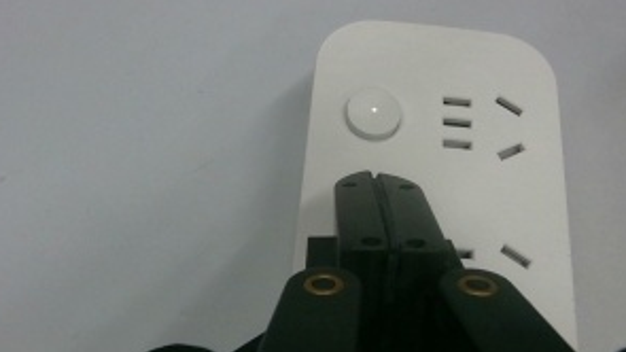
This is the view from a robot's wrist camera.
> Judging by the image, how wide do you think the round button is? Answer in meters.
Looks like 0.014 m.
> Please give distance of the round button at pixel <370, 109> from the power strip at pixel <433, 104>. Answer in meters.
Somewhere around 0.018 m.
